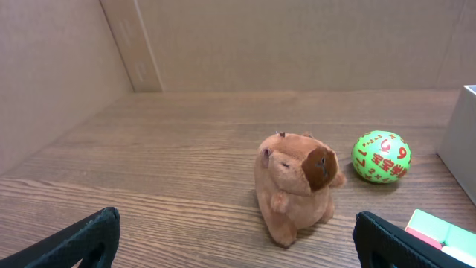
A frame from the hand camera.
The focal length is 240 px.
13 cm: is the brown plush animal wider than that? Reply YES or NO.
NO
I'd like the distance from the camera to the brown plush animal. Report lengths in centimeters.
Approx. 21.5 cm
